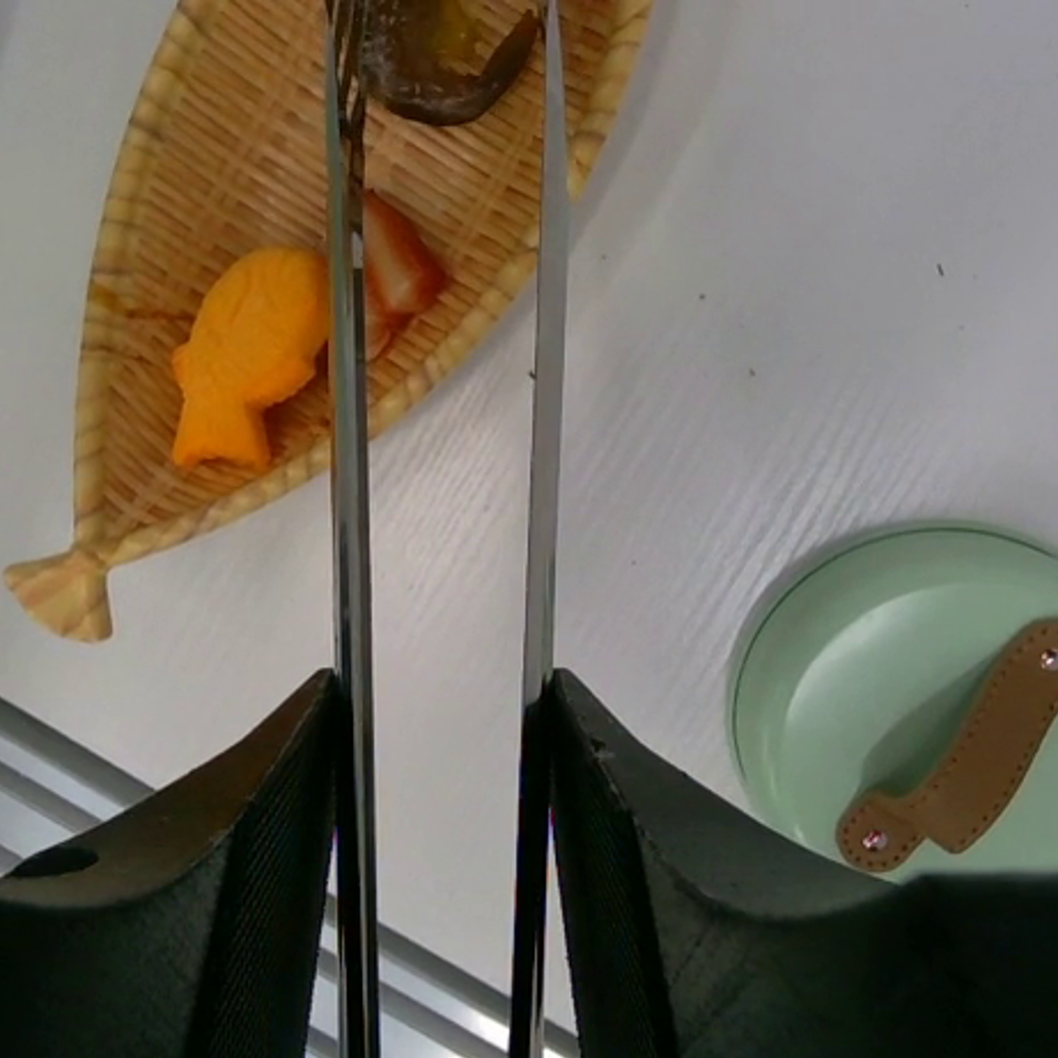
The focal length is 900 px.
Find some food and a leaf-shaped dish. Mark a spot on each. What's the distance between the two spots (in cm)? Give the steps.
Food: at (421, 40), depth ≈ 22.3 cm
Leaf-shaped dish: at (221, 161), depth ≈ 23.7 cm
Offset across the image ≈ 5.9 cm
Depth offset = 23.7 - 22.3 = 1.4 cm
Total distance = sqrt(offset across the image^2 + depth offset^2) = sqrt(5.9^2 + 1.4^2) = 6.1 cm
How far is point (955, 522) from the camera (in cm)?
24.0
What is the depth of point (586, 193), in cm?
23.9
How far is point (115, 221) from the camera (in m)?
0.227
